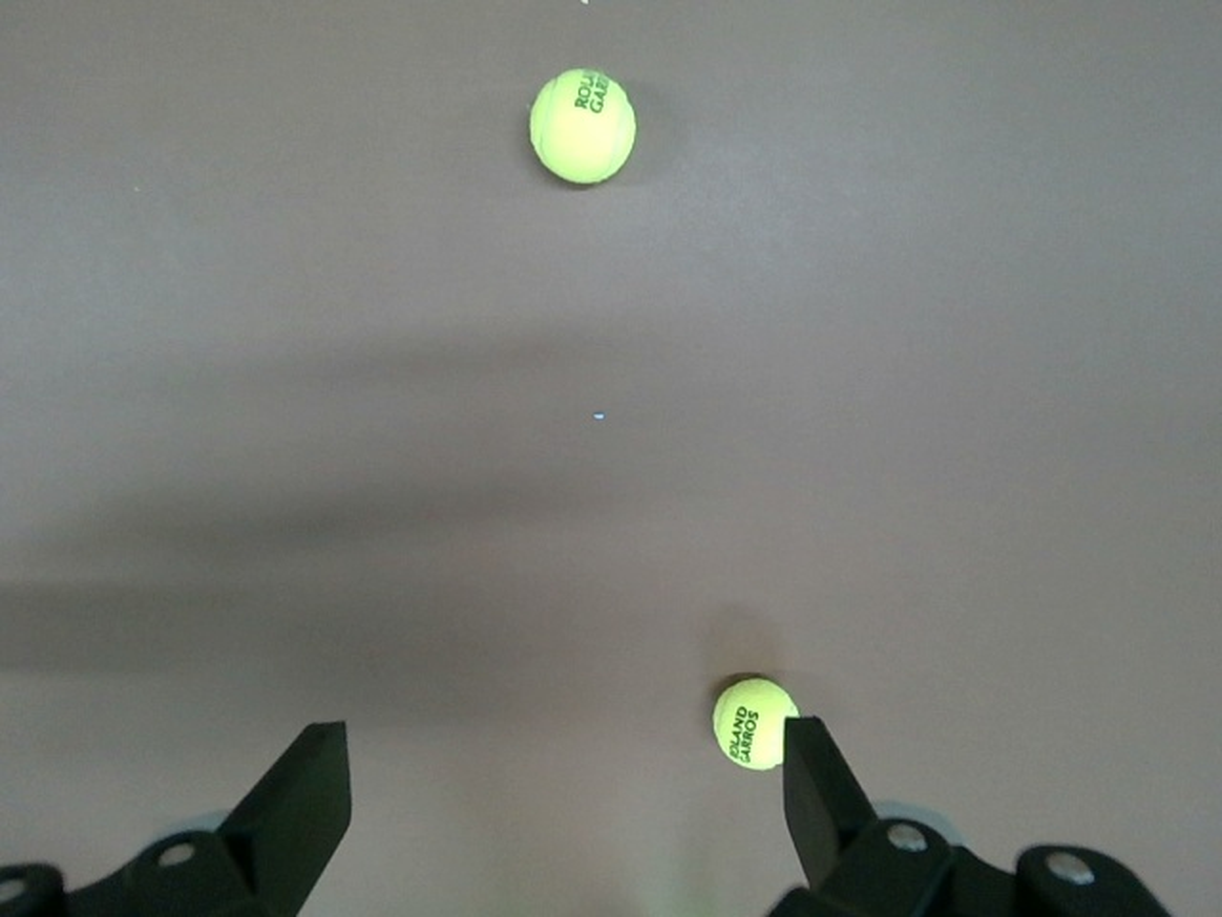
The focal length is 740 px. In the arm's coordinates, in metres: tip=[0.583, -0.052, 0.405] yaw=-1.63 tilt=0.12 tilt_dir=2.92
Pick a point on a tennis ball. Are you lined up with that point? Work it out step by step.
Tennis ball: at (583, 123)
Spot straight below the gripper: (606, 414)
Offset right in the image ≈ -0.012 m
Offset up in the image ≈ 0.195 m
Image right, in the arm's axes = (cos(yaw), sin(yaw)) = (cos(-1.63), sin(-1.63)) = (-0.059, -0.998)
Image up, in the arm's axes = (-sin(yaw), cos(yaw)) = (0.998, -0.059)
Move = offset right · image right + offset up · image up = -0.012 · (-0.059, -0.998) + 0.195 · (0.998, -0.059) = (0.195, 0.000) m
New position = tip + move = (0.583, -0.052) + (0.195, 0.000) = (0.778, -0.052) m
Distance to move = √(0.195² + 0.000²) = 0.195 m
Lined up (within 0.02 m)? 0.195 ≥ 0.02, so no
